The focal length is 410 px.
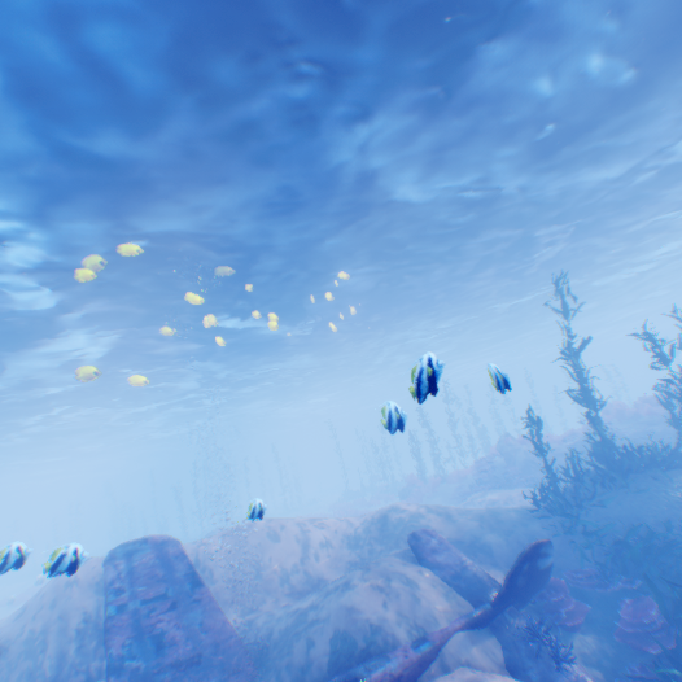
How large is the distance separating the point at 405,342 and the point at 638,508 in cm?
2571

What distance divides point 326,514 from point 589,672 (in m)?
27.8

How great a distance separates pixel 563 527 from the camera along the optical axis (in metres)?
11.5

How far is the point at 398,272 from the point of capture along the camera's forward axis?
20.9 metres

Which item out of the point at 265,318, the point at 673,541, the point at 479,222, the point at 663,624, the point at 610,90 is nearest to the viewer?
the point at 663,624

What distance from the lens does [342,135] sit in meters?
11.3

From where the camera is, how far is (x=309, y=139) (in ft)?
36.5

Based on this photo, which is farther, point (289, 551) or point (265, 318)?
point (265, 318)

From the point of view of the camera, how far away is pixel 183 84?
895cm

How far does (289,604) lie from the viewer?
32.0 feet

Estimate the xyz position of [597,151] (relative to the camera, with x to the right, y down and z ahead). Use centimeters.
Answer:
(891, -654, 1468)

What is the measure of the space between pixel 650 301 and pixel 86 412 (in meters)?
56.0

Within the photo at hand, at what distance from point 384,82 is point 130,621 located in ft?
44.0

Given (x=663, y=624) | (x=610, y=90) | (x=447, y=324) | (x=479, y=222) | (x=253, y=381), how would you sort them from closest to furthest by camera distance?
(x=663, y=624) → (x=610, y=90) → (x=479, y=222) → (x=447, y=324) → (x=253, y=381)

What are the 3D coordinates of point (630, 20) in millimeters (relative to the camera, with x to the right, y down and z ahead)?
(6679, -7337, 9913)

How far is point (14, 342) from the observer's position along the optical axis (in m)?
18.5

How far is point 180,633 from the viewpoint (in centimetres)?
867

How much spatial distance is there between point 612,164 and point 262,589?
18.9 meters

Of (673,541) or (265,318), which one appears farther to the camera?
(265,318)

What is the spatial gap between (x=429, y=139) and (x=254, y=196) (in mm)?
5340

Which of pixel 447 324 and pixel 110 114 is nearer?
pixel 110 114

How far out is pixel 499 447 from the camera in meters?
24.6

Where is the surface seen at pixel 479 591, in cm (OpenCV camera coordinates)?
(304, 552, 869)
